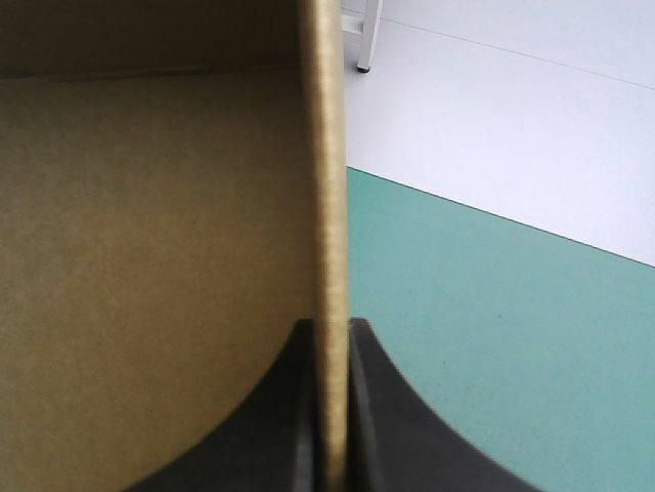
Is the point at (x=580, y=228) less than 100 centimeters away from where the picture was taken? Return a boolean. true
Depth check: is the point at (x=562, y=33) in front of the point at (x=380, y=170) from the camera's point of view? Return a boolean. false
Check which of the point at (x=512, y=202) and the point at (x=405, y=470) is farther from the camera. the point at (x=512, y=202)
